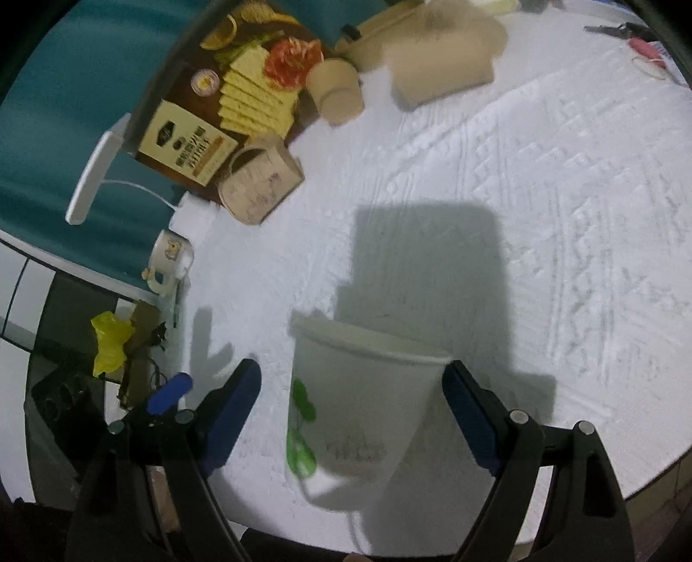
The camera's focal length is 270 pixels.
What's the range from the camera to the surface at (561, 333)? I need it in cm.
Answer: Approx. 9.5 cm
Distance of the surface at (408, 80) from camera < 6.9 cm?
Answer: No
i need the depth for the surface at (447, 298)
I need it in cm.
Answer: Approx. 14.2 cm
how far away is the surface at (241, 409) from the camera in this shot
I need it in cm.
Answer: Approx. 9.0 cm
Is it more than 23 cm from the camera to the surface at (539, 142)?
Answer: No
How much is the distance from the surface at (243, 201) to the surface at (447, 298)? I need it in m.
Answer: Approx. 0.241 m
